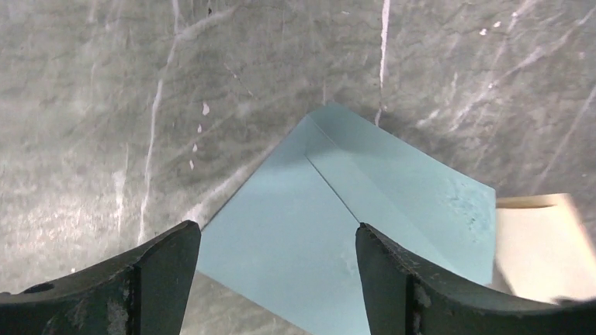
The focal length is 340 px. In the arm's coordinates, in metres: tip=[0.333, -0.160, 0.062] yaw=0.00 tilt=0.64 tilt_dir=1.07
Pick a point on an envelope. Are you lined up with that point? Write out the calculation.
Envelope: at (342, 177)
Spot straight below the gripper: (250, 190)
Offset right in the image: about 0.059 m
Offset up in the image: about 0.003 m
Image right, in the arm's axes = (cos(yaw), sin(yaw)) = (cos(0.00), sin(0.00)) = (1.000, 0.000)
Image up, in the arm's axes = (-sin(yaw), cos(yaw)) = (0.000, 1.000)
Move = offset right * image right + offset up * image up = 0.059 * (1.000, 0.000) + 0.003 * (0.000, 1.000) = (0.059, 0.003) m
Target = tip + move = (0.333, -0.160) + (0.059, 0.003) = (0.392, -0.157) m
Distance to move = sqrt(0.059^2 + 0.003^2) = 0.059 m
Lined up (within 0.02 m)? 0.059 >= 0.02, so no
